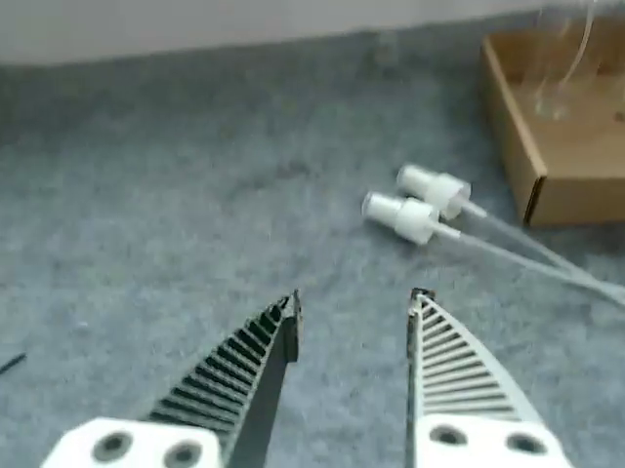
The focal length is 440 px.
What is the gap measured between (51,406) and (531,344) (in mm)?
242

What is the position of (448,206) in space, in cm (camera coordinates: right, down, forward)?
(7.7, -1.6, 25.0)

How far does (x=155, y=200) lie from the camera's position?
318mm

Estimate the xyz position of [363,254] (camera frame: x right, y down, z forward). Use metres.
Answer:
(0.030, 0.012, 0.256)

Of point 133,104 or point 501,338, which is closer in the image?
point 501,338

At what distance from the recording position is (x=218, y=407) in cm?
8.4

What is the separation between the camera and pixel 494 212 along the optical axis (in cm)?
25.9

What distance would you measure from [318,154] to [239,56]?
0.181 meters

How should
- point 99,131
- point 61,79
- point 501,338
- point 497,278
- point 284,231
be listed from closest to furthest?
point 501,338 → point 497,278 → point 284,231 → point 99,131 → point 61,79

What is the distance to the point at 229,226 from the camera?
28.8 cm

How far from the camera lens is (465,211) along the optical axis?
262mm

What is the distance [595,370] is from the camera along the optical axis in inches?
7.66

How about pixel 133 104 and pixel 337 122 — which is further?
pixel 133 104

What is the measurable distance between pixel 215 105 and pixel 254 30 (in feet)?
0.367

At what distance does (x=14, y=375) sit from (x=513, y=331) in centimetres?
26.6

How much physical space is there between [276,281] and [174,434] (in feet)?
0.598

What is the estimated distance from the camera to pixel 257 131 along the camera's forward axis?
1.150ft

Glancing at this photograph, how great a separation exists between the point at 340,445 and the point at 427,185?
14.8 cm

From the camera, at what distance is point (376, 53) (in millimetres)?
396

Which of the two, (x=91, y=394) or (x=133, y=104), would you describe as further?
(x=133, y=104)

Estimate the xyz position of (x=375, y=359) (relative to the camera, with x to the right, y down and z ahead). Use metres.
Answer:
(0.031, 0.061, 0.215)

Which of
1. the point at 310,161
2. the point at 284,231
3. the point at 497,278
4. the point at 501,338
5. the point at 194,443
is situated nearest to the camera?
the point at 194,443

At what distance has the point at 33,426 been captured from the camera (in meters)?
0.224
